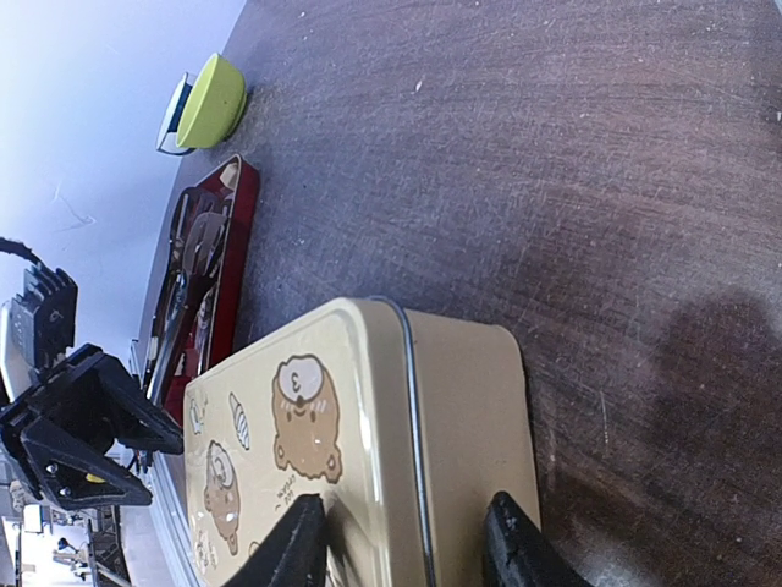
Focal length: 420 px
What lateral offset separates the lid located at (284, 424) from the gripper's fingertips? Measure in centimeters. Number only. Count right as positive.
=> -3
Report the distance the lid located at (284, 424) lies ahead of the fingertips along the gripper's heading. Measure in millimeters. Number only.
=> 25
